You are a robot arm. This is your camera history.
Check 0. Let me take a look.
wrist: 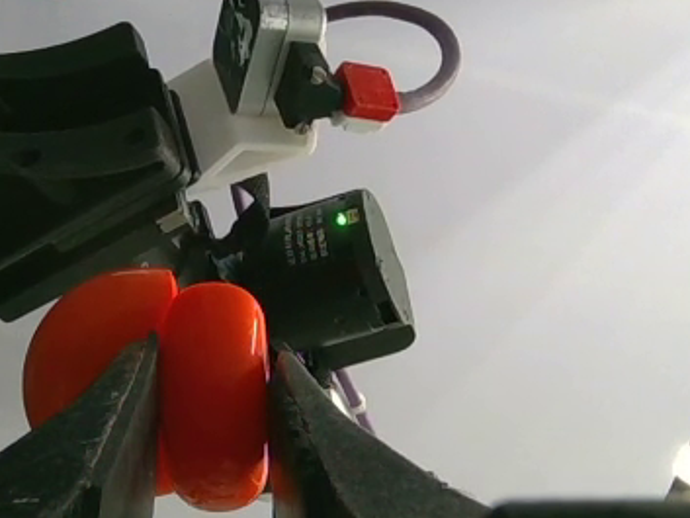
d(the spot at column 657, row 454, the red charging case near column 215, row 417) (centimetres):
107.0
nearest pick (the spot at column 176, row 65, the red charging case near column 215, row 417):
red charging case near column 215, row 417
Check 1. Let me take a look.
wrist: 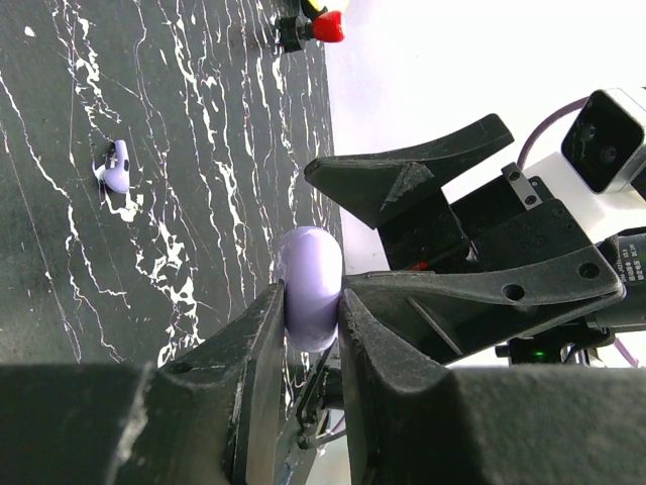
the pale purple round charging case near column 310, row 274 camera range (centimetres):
13.8
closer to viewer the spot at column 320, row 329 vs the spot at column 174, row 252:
spot at column 320, row 329
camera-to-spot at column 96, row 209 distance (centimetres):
22.6
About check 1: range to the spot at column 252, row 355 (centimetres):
8.5
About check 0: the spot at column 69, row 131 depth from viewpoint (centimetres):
22.4
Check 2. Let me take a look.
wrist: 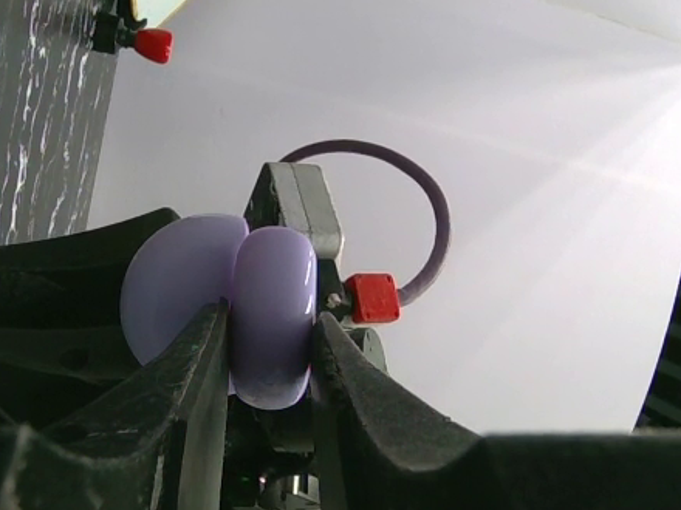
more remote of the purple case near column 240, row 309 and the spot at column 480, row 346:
spot at column 480, row 346
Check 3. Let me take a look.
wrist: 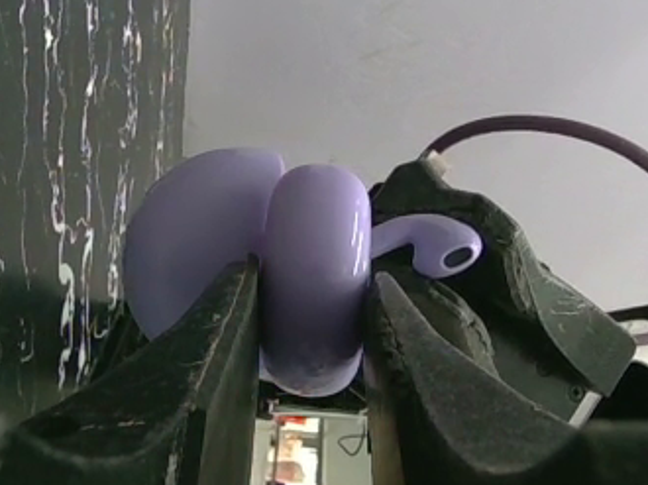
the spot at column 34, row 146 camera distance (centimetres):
34.8
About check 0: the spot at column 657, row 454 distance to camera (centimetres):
108.4
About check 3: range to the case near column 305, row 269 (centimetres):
13.6
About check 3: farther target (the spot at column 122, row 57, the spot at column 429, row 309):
spot at column 122, row 57
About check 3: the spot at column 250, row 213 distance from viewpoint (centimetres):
15.3
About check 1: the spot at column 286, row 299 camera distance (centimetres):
14.2
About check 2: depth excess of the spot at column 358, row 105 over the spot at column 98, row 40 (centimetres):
32.2
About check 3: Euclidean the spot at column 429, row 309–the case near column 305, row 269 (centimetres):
4.5
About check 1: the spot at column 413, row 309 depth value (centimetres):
18.6
